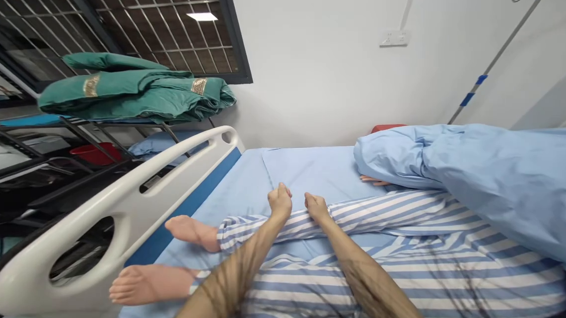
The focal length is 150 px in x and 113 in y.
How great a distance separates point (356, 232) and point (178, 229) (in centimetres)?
48.4

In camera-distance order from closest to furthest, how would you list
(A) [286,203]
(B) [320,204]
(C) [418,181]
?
1. (A) [286,203]
2. (B) [320,204]
3. (C) [418,181]

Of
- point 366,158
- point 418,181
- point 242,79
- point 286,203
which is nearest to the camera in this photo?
point 286,203

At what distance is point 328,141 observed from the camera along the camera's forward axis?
1246 mm

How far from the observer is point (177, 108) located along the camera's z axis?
893 mm

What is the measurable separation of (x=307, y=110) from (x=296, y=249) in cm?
119.7

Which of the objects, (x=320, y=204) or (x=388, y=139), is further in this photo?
(x=388, y=139)

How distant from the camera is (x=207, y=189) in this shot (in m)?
0.711

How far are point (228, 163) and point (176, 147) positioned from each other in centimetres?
31.4

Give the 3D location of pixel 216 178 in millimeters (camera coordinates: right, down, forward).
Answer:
(-304, 120, 770)

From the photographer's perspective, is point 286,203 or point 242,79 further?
point 242,79

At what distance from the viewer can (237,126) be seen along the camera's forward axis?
153.1 cm

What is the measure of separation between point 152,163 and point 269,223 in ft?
1.357

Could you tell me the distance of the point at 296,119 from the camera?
4.155ft

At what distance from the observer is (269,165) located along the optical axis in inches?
33.55

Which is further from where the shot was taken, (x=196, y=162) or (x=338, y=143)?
(x=338, y=143)

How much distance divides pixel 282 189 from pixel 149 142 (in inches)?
56.52

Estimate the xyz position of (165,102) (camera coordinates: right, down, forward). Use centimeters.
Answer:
(-60.7, -39.1, 89.9)

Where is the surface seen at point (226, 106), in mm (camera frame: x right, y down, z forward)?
(-421, -530, 1239)

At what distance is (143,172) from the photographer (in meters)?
0.461

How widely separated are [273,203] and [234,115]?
1.368 metres

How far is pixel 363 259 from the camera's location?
284 mm

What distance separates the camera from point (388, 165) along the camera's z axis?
0.519 m
